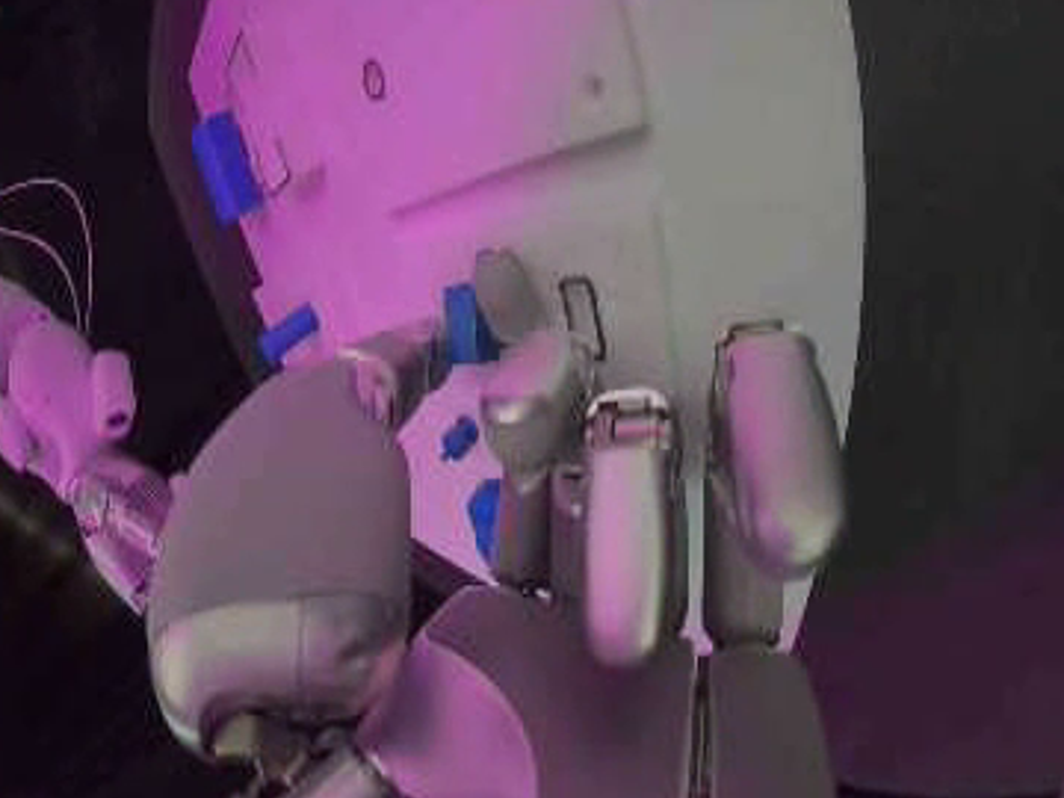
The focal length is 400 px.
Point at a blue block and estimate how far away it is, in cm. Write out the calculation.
Position in the image: (232, 184)
Edge pixels: (208, 120), (242, 214)
Span in pixels = sqrt((242 - 208)^2 + (214 - 120)^2) = 100 px
Real span: about 5.9 cm
Distance = focal length * real span / span in pixels = 400 * 5.9 / 100 = 23.6 cm
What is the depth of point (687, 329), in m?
0.108
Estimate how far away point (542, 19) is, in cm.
8.9
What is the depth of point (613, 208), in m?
0.106
